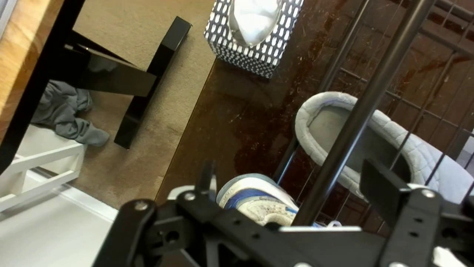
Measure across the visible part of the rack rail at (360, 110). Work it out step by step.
True span ≈ 1.3 cm
Edge pixels: (354, 107), (371, 116)
Span in pixels = √((371 − 354)² + (116 − 107)²) = 19 px
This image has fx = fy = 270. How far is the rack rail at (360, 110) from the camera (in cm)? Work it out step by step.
Depth = focal length × true span ÷ span in pixels = 270 × 1.3 ÷ 19 = 18.5 cm
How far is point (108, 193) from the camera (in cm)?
138.6
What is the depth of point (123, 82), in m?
0.91
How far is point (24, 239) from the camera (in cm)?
100.3
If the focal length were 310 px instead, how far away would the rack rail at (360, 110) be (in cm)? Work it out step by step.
Depth = focal length × true span ÷ span in pixels = 310 × 1.3 ÷ 19 = 21.2 cm
